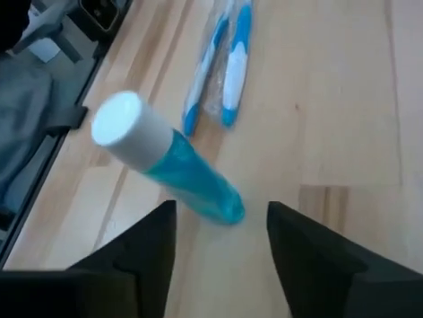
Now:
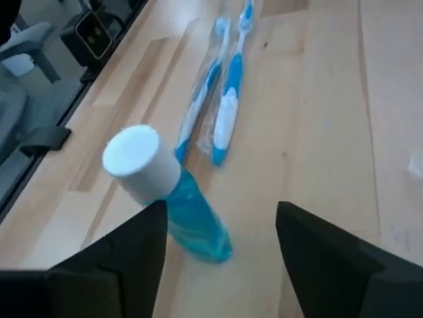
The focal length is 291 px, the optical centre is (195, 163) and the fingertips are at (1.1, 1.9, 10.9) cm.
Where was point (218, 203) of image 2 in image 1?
[229, 165]
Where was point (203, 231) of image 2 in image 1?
[209, 195]
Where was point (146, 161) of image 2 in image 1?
[129, 129]
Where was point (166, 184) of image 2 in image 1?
[158, 151]
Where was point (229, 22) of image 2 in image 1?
out of view
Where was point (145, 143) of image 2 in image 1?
[128, 111]
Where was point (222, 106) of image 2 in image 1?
[230, 63]
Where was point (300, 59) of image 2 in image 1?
[314, 5]
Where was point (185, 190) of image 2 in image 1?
[178, 155]
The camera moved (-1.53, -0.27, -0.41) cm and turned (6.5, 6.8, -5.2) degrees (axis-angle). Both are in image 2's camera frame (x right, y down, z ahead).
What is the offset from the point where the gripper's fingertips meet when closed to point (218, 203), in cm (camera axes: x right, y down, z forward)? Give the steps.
In image 1: (229, 165)
Lens distortion: small
Without the rotation = (229, 165) rotated by (-6.5, -6.8, 5.2) degrees = (193, 200)
Disparity in x = 193 - 218 = -25 px
Pixels from centre = 193 - 195 = -2 px
Depth = (focal length · move right - pixels from centre · move ahead) / disparity = (291 · (-1.53) - (-2) · (-0.41)) / (-25) = (-445.23 - 0.82) / (-25) = -446.05 / (-25) = 17.8 cm
Right of the camera = (x - centre x) · depth / focal length = (218 - 195) · 17.8 / 291 = 1.4 cm
Down from the camera = (y - centre y) · depth / focal length = (203 - 163) · 17.8 / 291 = 2.4 cm
Offset = (right, down, depth) - fingertips = (1.4, 2.4, 17.8) - (1.1, 1.9, 10.9) = (0.3, 0.5, 6.9) cm
Would the fingertips close on that exact spot? no
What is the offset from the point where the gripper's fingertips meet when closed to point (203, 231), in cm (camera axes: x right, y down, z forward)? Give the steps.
In image 1: (209, 195)
Lens distortion: small
Without the rotation = (209, 195) rotated by (-6.5, -6.8, 5.2) degrees = (170, 229)
Disparity in x = 170 - 203 = -33 px
Pixels from centre = 170 - 195 = -25 px
Depth = (focal length · move right - pixels from centre · move ahead) / disparity = (291 · (-1.53) - (-25) · (-0.41)) / (-33) = (-445.23 - 10.25) / (-33) = -455.48 / (-33) = 13.8 cm
Right of the camera = (x - centre x) · depth / focal length = (203 - 195) · 13.8 / 291 = 0.4 cm
Down from the camera = (y - centre y) · depth / focal length = (231 - 163) · 13.8 / 291 = 3.2 cm
Offset = (right, down, depth) - fingertips = (0.4, 3.2, 13.8) - (1.1, 1.9, 10.9) = (-0.7, 1.3, 2.9) cm
Would the fingertips close on that exact spot? no
